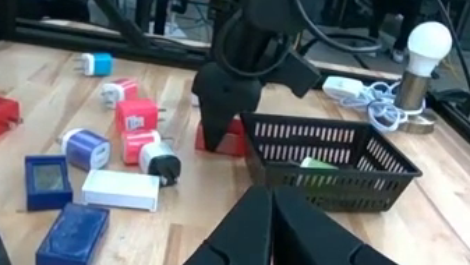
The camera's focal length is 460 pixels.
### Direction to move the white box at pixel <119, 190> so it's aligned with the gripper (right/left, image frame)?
Right

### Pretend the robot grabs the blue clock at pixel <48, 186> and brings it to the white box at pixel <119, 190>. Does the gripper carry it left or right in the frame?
Right

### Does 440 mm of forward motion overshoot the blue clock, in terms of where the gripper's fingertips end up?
Yes

